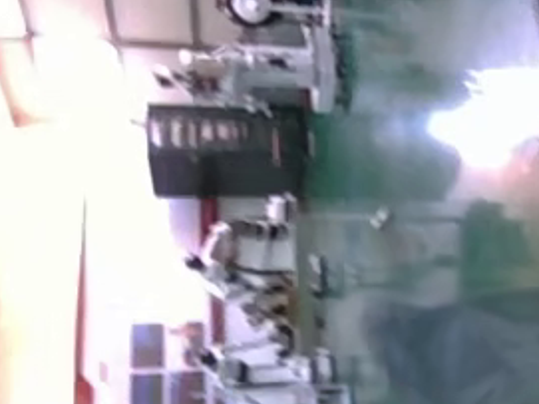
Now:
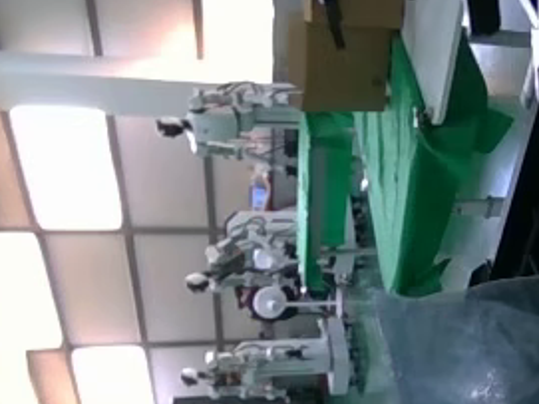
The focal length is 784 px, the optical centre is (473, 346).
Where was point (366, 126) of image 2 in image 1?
out of view
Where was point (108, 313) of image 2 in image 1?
[72, 0]
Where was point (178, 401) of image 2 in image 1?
[152, 108]
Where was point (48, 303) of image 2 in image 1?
out of view
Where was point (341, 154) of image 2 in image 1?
out of view
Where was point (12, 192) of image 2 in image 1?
out of view
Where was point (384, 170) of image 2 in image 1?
out of view
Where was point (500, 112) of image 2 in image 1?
out of view
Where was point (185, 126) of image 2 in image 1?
out of view
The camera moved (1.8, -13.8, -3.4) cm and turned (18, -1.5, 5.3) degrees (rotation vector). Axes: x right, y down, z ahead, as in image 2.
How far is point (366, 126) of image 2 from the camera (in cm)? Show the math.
Same point in image 1: out of view, so can't triangulate
Depth: about 236.0 cm
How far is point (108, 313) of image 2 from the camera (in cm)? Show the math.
Same point in image 1: (72, 0)
Lens distortion: too large to triangulate
Depth: about 784.9 cm
